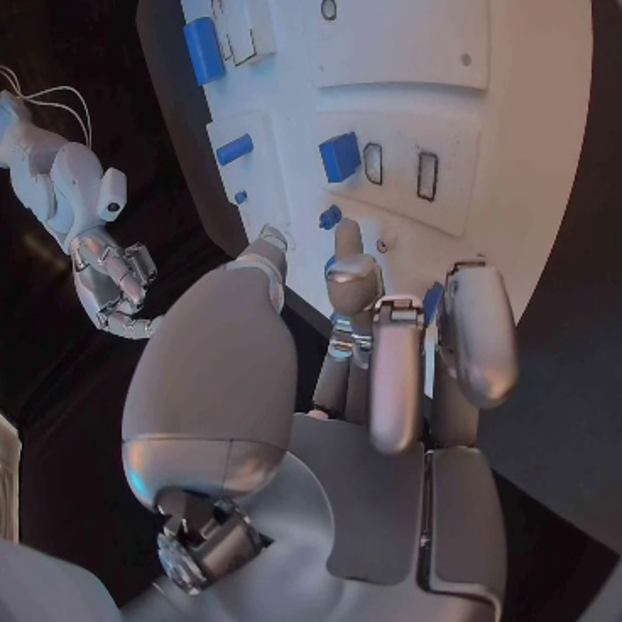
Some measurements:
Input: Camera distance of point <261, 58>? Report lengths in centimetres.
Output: 14.1 centimetres.
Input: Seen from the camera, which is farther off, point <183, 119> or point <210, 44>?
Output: Point <183, 119>.
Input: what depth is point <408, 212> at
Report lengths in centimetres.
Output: 13.5 centimetres.
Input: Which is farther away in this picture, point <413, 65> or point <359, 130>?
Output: Point <359, 130>.
